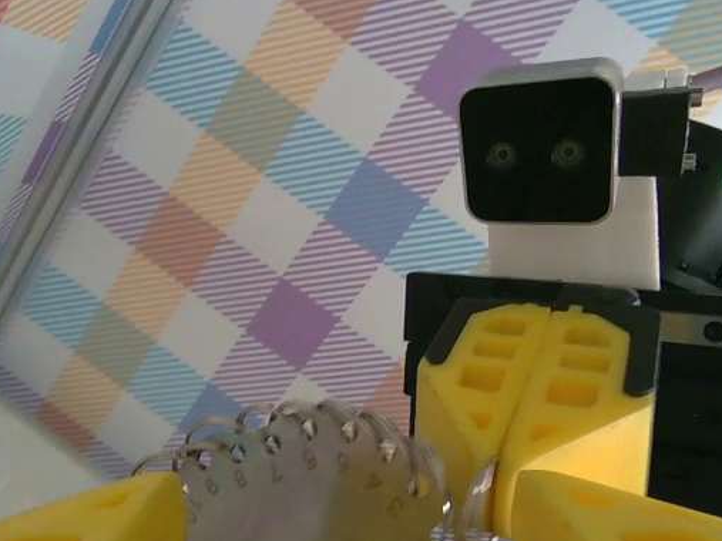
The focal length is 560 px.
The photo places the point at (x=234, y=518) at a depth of 3.9 inches.
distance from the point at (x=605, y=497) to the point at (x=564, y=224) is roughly 4.0 inches
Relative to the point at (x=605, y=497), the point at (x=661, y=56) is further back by 19.8 inches.
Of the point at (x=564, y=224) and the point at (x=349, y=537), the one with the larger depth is the point at (x=564, y=224).
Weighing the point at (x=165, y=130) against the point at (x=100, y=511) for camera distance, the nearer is the point at (x=100, y=511).
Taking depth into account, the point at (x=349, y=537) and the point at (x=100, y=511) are 1.8 inches apart.
